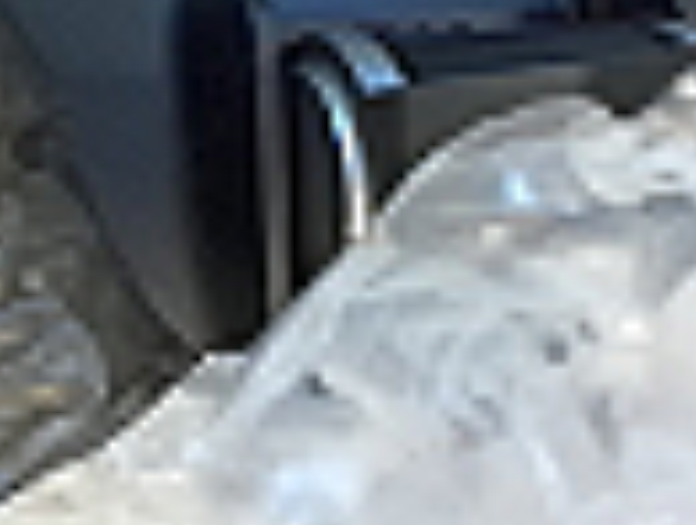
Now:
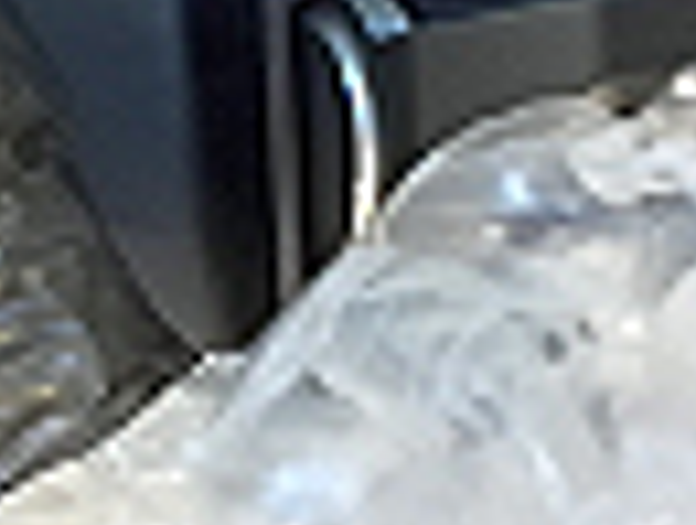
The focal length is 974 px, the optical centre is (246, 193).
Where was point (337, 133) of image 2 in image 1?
[321, 185]
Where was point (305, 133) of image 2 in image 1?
[289, 181]
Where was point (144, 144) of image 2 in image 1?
[128, 187]
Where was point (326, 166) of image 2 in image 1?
[310, 216]
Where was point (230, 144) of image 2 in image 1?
[214, 187]
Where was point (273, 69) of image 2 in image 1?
[258, 113]
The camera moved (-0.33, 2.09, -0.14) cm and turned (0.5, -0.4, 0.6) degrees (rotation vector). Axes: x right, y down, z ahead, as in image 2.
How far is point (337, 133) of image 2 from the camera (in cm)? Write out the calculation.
Match in image 1: (321, 185)
Lens distortion: small
Without the rotation = (321, 185) rotated by (-0.5, 0.4, -0.6) degrees = (328, 193)
Shift in y = 193 − 133 = 60 px
Pixels from centre = 193 − 193 = 0 px
Depth = (focal length × move down − pixels from centre × move ahead) ÷ shift = (974 × 2.09 − 0 × (-0.14)) ÷ 60 = (2035.66 − 0) ÷ 60 = 2035.66 ÷ 60 = 33.9 cm
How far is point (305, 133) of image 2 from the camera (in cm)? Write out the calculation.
Match in image 1: (289, 181)
Lens distortion: small
Without the rotation = (289, 181) rotated by (-0.5, 0.4, -0.6) degrees = (296, 189)
Shift in y = 189 − 133 = 56 px
Pixels from centre = 189 − 193 = -4 px
Depth = (focal length × move down − pixels from centre × move ahead) ÷ shift = (974 × 2.09 − (-4) × (-0.14)) ÷ 56 = (2035.66 − 0.56) ÷ 56 = 2035.1 ÷ 56 = 36.3 cm
